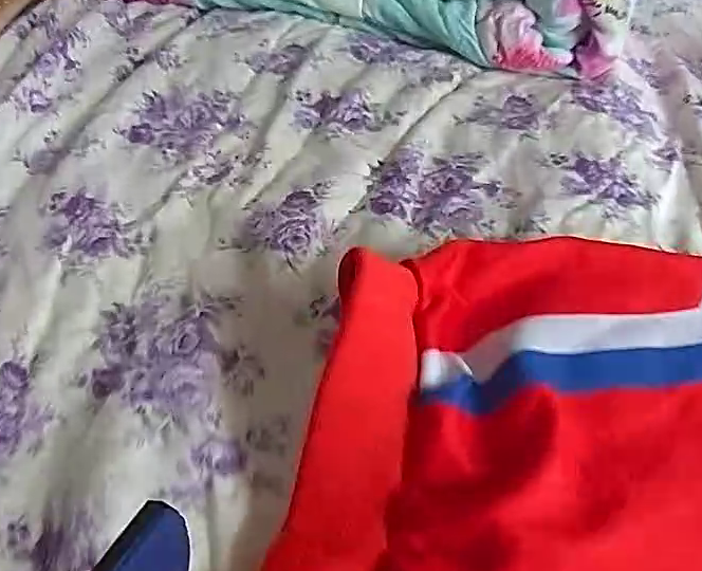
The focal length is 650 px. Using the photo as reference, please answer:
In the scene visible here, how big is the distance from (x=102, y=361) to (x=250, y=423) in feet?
0.23

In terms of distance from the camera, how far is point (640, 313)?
26.9 cm

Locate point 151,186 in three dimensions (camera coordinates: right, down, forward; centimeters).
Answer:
(-10.6, -5.2, 33.0)

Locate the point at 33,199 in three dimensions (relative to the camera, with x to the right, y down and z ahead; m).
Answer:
(-0.172, -0.048, 0.318)

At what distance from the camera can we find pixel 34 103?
0.38 meters

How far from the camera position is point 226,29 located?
1.461ft

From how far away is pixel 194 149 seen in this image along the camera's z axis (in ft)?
1.15

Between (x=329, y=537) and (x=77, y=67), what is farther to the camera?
(x=77, y=67)

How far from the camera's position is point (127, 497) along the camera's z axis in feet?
0.69

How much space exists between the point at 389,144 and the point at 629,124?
0.16 metres

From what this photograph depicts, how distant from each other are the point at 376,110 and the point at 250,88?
8.3 centimetres

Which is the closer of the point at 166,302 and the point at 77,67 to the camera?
the point at 166,302

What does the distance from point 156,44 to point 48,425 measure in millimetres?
302

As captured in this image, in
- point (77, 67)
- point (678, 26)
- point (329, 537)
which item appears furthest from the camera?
point (678, 26)

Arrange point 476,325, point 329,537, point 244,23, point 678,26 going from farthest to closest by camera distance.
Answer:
1. point 678,26
2. point 244,23
3. point 476,325
4. point 329,537

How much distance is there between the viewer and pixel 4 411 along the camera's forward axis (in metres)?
0.23

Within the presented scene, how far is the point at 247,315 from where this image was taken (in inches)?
10.76

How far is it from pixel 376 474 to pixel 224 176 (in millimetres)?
187

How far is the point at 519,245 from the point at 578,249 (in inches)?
1.11

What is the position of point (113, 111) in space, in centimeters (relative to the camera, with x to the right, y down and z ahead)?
(-14.8, -10.7, 37.2)

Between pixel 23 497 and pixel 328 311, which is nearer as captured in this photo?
pixel 23 497

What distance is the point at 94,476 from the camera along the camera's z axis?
0.22 meters

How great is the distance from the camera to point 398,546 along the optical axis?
19.7cm
